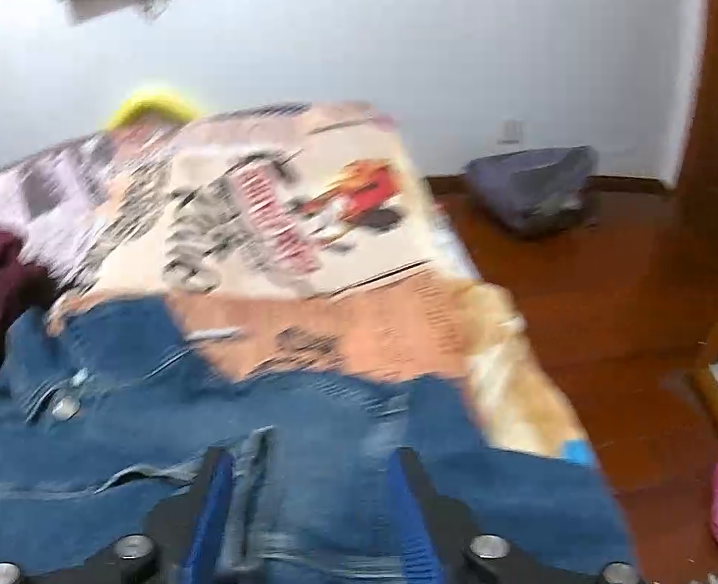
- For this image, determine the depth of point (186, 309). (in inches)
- around 16.3 in
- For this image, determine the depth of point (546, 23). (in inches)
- around 50.3 in
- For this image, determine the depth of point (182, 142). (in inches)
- around 26.3 in
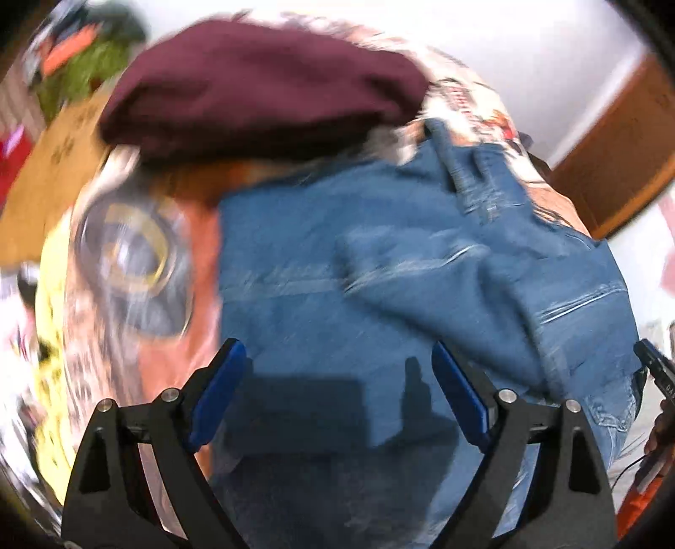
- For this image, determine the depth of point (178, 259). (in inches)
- around 7.0 in
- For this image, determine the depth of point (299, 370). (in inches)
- around 5.5 in
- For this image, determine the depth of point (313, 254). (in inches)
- around 7.1 in
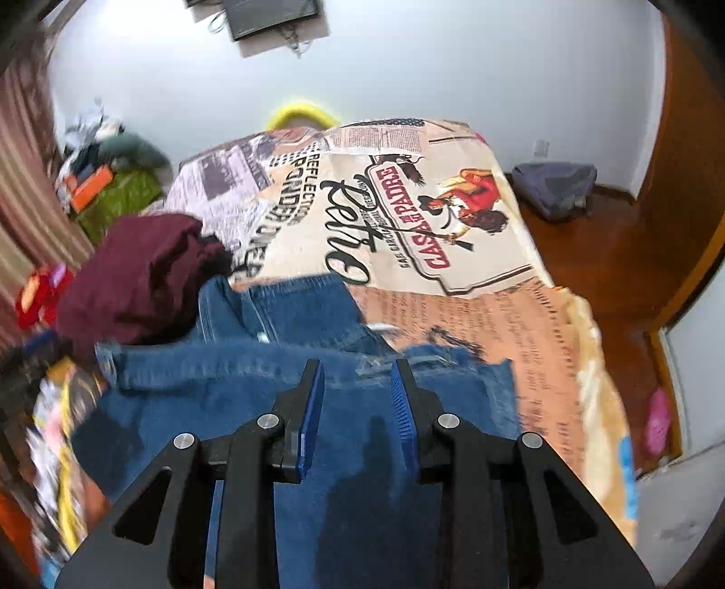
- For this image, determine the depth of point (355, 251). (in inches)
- around 13.9 in
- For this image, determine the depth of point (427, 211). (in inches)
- around 16.9 in
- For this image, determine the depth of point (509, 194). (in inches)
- around 17.8 in
